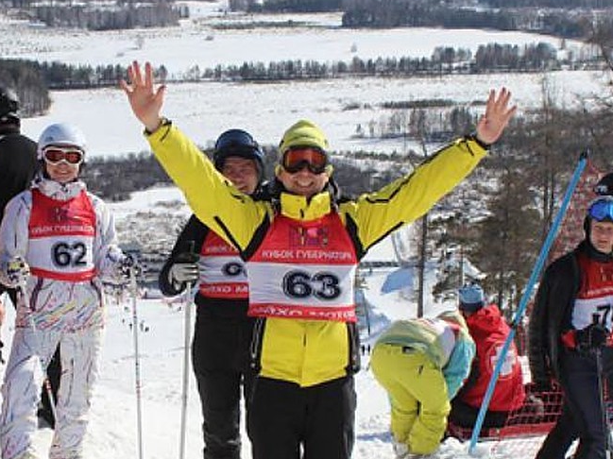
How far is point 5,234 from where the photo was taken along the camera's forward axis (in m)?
4.87

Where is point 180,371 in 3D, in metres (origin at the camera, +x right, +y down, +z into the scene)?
(-2.09, 2.37, 17.92)

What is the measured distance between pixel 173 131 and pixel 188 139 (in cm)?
10

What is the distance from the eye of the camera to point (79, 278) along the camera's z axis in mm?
4957

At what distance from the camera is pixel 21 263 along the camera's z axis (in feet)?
15.4

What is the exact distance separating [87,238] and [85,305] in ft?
1.04

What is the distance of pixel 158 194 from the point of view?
256 feet

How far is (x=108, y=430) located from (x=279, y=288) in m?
2.97

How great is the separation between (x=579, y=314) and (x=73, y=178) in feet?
8.44

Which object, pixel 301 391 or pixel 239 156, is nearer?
pixel 301 391

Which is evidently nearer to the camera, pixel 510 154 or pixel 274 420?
pixel 274 420

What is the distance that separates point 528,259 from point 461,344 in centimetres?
2072

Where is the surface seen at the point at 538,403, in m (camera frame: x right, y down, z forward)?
(1.58, 1.19, 7.53)

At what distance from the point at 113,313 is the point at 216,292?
30.4 meters

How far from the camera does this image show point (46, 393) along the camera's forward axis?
6357 mm

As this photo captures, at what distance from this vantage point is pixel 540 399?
7.71m

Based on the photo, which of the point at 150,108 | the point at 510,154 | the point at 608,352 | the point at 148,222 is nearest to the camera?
the point at 150,108

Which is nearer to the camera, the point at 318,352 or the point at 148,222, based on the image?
the point at 318,352

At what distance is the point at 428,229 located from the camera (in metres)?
38.8

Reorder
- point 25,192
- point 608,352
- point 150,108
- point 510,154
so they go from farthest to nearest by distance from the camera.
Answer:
point 510,154 > point 608,352 > point 25,192 > point 150,108

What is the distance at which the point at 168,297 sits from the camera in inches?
199

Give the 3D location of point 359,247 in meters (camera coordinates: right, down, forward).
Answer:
(0.20, 0.07, 4.10)

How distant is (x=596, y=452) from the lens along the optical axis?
5.65 meters
